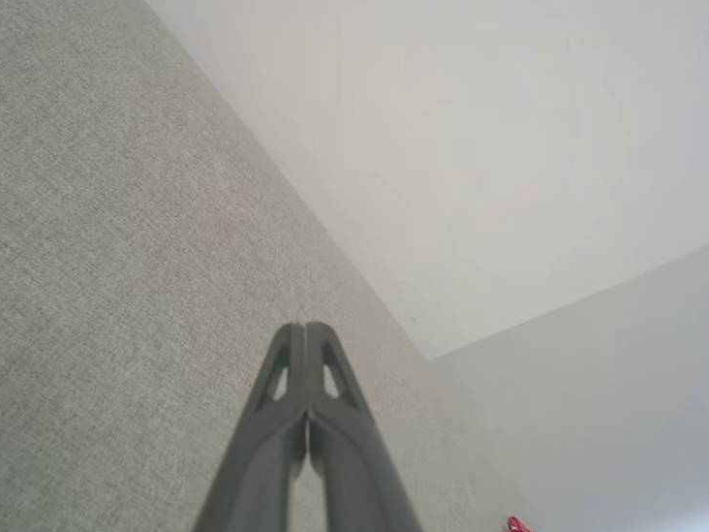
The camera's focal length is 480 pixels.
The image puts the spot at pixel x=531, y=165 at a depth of 67 cm.
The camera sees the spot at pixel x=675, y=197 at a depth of 69 cm.
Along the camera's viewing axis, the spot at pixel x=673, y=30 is 56 cm out.
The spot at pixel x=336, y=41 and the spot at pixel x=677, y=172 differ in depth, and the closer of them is the spot at pixel x=336, y=41.
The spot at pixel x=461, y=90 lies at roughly 61 cm from the camera.
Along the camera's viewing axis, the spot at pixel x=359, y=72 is 60 cm out.
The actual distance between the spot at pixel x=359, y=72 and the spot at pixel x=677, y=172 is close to 45 cm.
